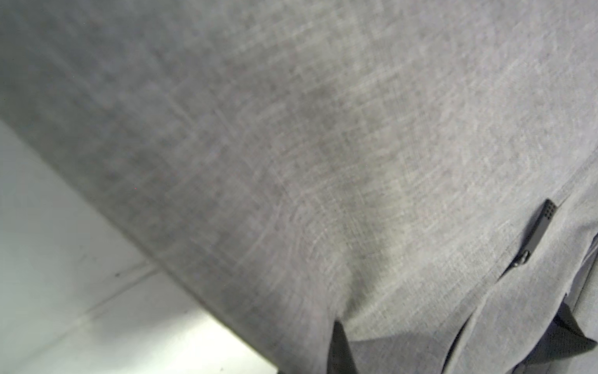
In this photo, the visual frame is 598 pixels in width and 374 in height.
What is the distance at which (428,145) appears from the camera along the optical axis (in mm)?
72

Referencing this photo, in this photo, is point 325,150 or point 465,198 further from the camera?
point 465,198

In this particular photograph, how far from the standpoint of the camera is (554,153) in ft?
0.356

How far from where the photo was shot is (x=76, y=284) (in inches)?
3.23

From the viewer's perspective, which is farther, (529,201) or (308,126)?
(529,201)

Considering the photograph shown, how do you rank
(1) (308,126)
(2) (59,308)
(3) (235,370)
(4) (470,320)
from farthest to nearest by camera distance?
(4) (470,320) > (3) (235,370) > (2) (59,308) > (1) (308,126)

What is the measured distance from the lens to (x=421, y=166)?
0.241 ft

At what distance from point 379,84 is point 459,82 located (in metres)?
0.028

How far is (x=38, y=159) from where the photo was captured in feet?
0.241

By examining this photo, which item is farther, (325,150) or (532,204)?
(532,204)

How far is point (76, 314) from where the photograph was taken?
0.275 ft

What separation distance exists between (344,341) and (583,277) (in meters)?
0.315

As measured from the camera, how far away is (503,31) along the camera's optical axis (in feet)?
0.236

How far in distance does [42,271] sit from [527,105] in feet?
0.529

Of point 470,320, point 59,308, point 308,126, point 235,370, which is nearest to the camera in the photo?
point 308,126

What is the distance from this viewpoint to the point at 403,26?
60 millimetres

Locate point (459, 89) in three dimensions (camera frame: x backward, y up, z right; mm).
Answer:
(-71, 26, 46)

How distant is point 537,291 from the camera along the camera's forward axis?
0.539 ft

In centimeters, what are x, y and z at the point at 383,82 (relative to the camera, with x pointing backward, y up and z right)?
(-6.2, 2.4, 2.1)

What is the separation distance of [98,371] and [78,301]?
0.025m

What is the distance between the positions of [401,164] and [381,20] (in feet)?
0.110

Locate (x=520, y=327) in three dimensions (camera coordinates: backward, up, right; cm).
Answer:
(-16.1, -8.8, 14.8)

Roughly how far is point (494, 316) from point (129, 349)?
18.6 centimetres
